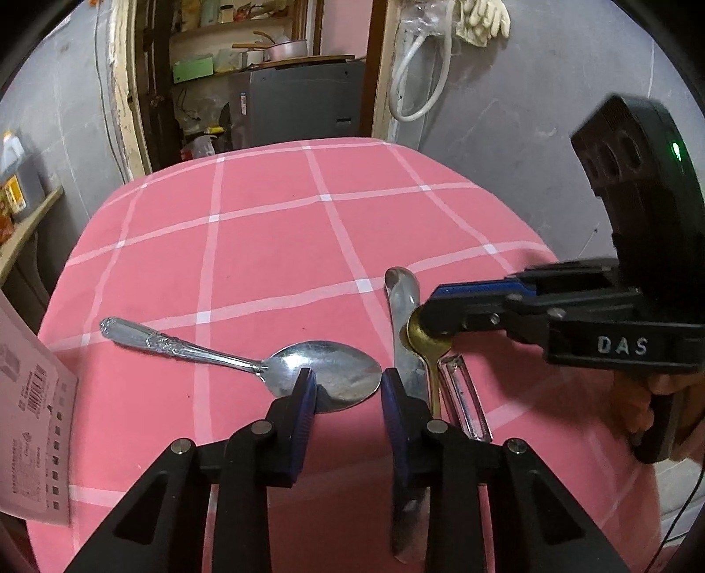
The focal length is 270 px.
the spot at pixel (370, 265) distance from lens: 18.1 cm.
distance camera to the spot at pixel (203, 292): 15.8 cm.
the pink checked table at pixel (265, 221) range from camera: 20.5 cm.
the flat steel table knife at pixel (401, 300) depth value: 15.2 cm.
